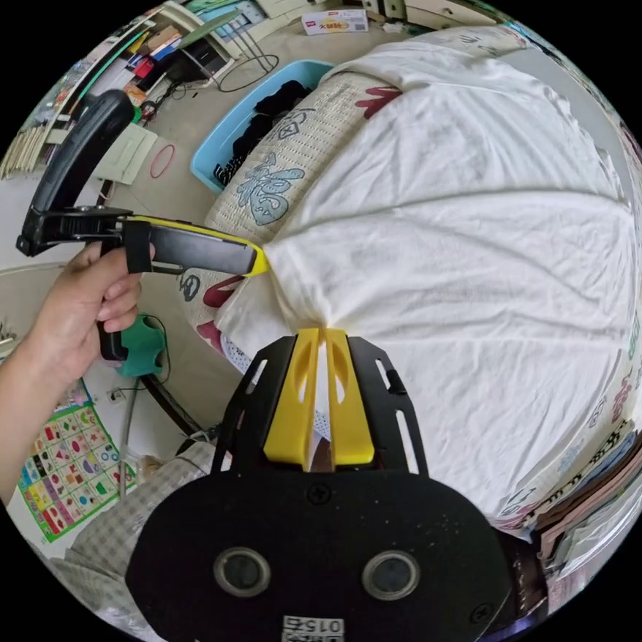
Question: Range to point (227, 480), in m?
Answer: I'd estimate 0.043 m.

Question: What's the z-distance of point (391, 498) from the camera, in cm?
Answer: That's 3.9 cm.

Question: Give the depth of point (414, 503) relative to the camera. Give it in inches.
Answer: The camera is 1.5 in from point (414, 503).

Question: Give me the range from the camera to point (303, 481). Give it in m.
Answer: It's roughly 0.045 m from the lens.

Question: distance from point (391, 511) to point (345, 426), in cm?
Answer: Close to 3.3 cm.

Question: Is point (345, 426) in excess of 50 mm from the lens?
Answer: Yep

